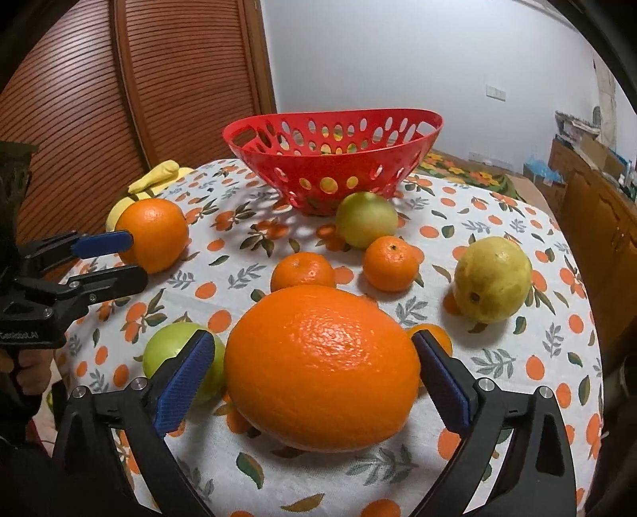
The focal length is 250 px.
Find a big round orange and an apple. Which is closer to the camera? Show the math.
Big round orange: pixel (321, 370), depth: about 7.3 cm
Apple: pixel (366, 216), depth: about 18.9 cm
Comparison: 7.3 < 18.9
Closer to the camera: big round orange
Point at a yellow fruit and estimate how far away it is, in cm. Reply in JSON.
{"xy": [492, 277], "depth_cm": 11.8}
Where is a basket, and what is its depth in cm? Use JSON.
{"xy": [321, 156], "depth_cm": 16.8}
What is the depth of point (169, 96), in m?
0.671
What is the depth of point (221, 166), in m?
0.452
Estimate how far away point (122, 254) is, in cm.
18.8
